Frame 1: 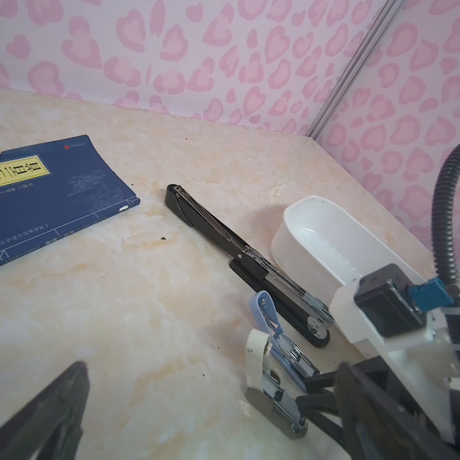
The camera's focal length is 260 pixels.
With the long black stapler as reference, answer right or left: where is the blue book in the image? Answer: Left.
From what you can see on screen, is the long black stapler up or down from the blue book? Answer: Down.
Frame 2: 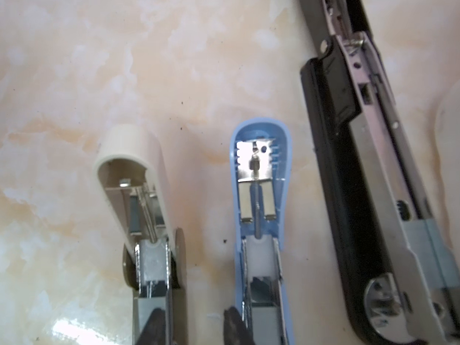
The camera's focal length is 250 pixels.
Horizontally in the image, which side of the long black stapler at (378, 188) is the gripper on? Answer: Left.
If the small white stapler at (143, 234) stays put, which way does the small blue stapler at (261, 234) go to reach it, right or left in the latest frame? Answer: Left.
